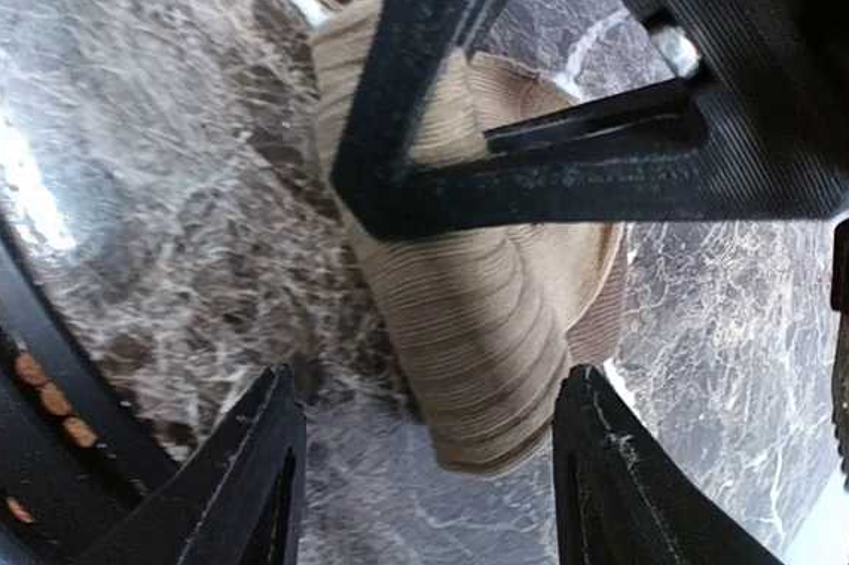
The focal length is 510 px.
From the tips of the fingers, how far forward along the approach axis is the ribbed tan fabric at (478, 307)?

17 millimetres.

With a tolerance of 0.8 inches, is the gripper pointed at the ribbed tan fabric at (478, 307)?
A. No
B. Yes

B. Yes

